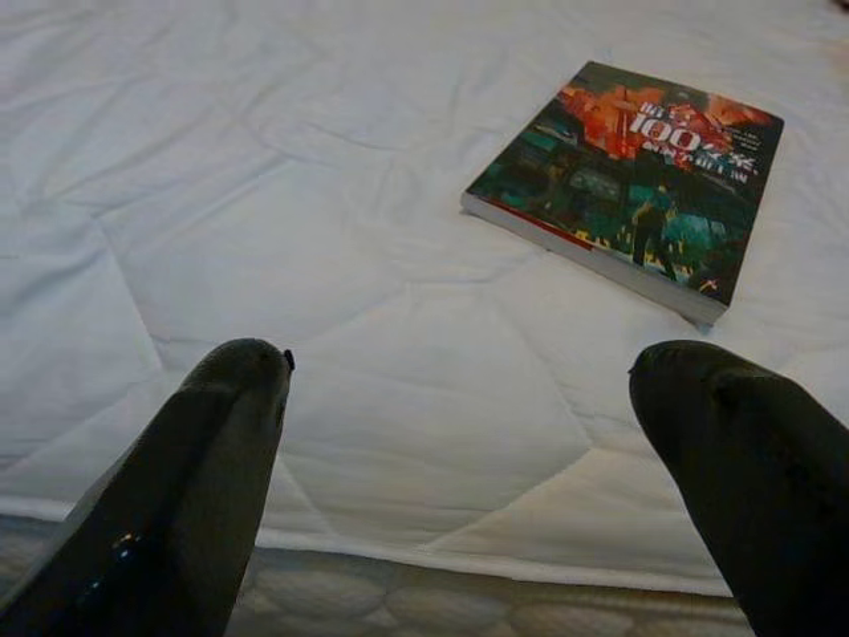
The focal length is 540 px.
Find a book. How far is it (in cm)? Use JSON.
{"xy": [637, 173], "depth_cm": 31.1}
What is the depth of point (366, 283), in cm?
25.9
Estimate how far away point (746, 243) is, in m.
0.280
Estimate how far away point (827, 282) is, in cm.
29.1
